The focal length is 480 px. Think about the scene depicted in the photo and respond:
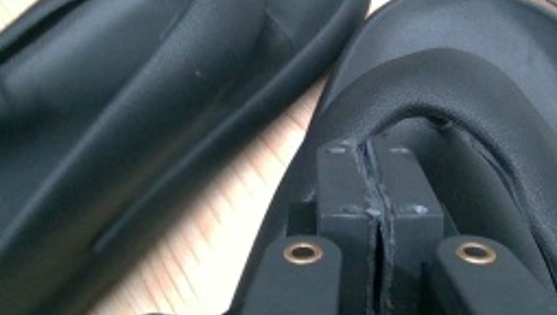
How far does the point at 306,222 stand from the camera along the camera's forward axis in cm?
8.7

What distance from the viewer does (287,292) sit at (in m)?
0.064

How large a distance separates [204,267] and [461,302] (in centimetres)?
12.1

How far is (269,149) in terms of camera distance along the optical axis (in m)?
0.186

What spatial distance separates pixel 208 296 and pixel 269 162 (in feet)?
0.174

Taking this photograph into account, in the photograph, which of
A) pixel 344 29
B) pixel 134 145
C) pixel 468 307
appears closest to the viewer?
pixel 468 307

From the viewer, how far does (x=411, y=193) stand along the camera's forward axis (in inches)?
3.17

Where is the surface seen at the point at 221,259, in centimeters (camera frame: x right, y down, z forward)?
(-1.9, 3.6, 17.0)

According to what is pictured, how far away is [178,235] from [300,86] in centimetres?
7.3

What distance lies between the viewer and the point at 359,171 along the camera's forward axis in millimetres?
91

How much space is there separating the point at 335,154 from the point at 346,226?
2.4 centimetres

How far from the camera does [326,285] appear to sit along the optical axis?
65 millimetres

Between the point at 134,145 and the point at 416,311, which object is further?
the point at 134,145

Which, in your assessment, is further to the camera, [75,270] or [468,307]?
[75,270]

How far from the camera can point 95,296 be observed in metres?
0.171

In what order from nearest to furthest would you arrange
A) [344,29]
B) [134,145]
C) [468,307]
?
[468,307], [134,145], [344,29]

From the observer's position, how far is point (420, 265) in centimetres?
7.7

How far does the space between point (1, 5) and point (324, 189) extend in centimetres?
24.4

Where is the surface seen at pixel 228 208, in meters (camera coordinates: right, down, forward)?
(-0.018, 0.019, 0.178)

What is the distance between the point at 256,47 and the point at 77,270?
0.341 feet

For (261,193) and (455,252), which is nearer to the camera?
(455,252)

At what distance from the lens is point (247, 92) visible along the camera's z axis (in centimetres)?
18.3

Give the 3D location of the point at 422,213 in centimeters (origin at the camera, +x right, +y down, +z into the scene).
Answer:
(2.4, 0.9, 7.6)
